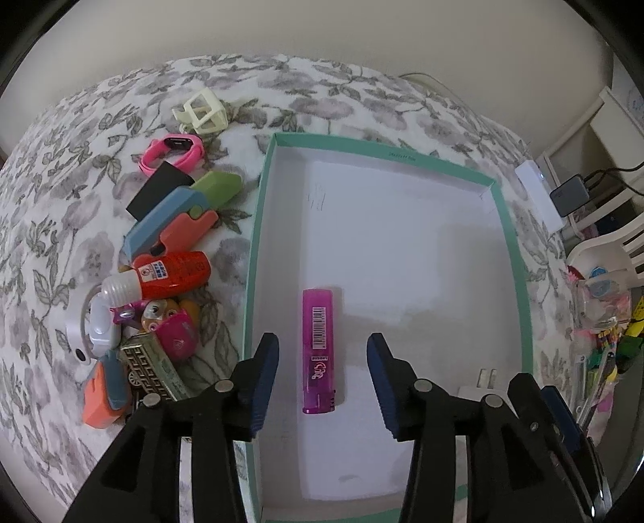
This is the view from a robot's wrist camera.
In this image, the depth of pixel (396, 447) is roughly 14 centimeters.
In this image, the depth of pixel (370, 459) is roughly 14 centimeters.
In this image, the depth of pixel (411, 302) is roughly 18 centimeters.
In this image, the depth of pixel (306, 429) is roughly 14 centimeters.
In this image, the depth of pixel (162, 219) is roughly 13 centimeters.
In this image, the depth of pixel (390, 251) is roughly 19 centimeters.
